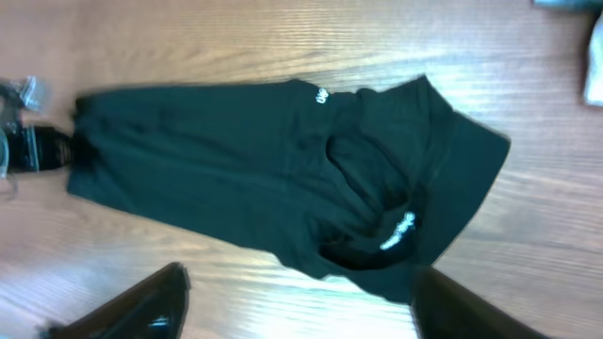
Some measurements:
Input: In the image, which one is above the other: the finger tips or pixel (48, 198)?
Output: pixel (48, 198)
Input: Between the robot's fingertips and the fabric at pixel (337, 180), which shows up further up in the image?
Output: the fabric at pixel (337, 180)
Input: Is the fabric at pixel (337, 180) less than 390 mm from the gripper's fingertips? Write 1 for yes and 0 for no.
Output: 1
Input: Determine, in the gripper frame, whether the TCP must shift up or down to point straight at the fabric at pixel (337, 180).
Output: down
